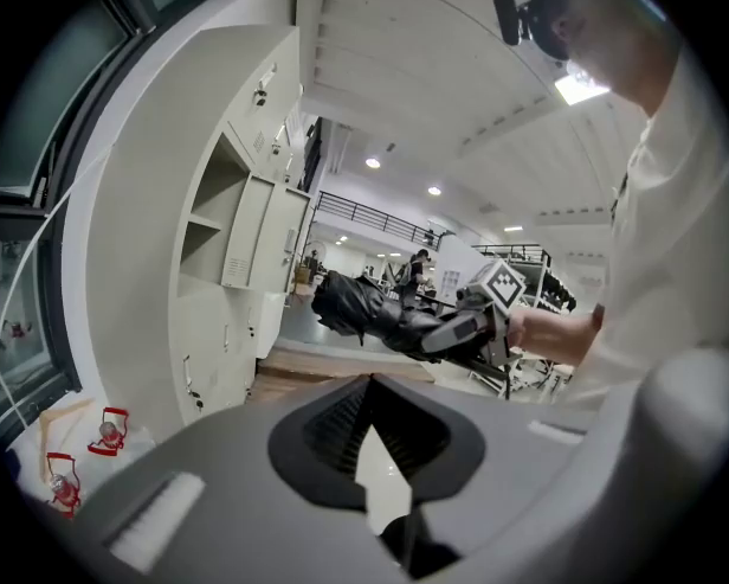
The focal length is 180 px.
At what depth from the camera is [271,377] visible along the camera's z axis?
4.311 feet

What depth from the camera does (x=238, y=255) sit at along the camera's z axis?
560 millimetres

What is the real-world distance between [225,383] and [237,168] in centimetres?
91.1

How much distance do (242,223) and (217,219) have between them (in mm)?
102

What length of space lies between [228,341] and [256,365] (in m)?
0.780

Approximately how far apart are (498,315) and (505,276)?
6.2 centimetres

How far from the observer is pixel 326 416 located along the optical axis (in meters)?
0.067

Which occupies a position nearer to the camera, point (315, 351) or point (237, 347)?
point (237, 347)

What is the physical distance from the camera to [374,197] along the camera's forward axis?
21.060ft

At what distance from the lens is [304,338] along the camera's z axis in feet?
6.076

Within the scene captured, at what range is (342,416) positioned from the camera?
0.256 feet

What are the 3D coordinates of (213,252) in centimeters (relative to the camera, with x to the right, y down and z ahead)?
(-54.9, -14.2, 52.8)

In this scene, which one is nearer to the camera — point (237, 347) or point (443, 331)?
point (443, 331)

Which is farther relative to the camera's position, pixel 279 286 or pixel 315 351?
pixel 315 351

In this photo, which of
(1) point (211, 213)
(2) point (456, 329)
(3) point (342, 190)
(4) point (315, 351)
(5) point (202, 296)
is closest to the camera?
(2) point (456, 329)

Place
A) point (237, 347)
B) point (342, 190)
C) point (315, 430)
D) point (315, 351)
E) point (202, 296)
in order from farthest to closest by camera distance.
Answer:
point (342, 190), point (315, 351), point (237, 347), point (202, 296), point (315, 430)

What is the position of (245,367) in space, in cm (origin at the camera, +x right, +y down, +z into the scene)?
(-74.8, 48.0, 95.5)

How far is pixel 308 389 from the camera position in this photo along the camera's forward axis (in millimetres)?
85

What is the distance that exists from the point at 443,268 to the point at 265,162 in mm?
7214

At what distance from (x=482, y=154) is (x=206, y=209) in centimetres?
254.9

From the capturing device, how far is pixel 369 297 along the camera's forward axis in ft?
0.828

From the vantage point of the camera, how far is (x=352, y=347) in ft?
6.533

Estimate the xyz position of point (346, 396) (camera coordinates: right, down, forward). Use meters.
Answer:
(-0.009, 0.052, 0.082)
